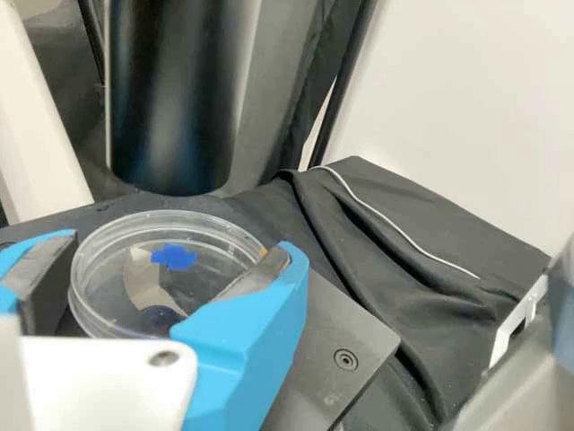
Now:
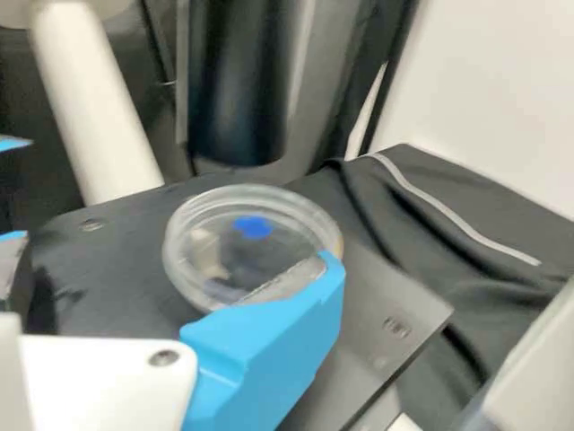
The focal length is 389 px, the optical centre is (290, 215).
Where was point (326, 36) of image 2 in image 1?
[279, 47]
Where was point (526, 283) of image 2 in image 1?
[468, 297]
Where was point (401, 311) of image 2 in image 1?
[351, 339]
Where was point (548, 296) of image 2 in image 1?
[488, 310]
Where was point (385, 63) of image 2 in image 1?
[337, 77]
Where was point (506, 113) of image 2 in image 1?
[449, 132]
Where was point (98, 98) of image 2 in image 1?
[22, 102]
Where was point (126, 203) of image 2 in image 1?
[51, 221]
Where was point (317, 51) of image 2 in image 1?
[270, 61]
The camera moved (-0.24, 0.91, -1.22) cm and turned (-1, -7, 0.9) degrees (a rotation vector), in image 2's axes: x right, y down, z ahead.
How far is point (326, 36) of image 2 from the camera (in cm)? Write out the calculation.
Same point in image 1: (279, 47)
Lens distortion: small
Without the rotation = (279, 47) rotated by (1, 7, -0.9) degrees = (324, 38)
Parallax in x = 324 - 326 = -2 px, too small to triangulate
Estimated depth ≈ 79.9 cm
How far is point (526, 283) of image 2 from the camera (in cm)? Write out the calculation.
Same point in image 1: (468, 297)
Lens distortion: small
Without the rotation = (468, 297) rotated by (1, 7, -0.9) degrees = (530, 292)
Parallax in y = 292 - 283 = 9 px, too small to triangulate
Estimated depth ≈ 53.6 cm
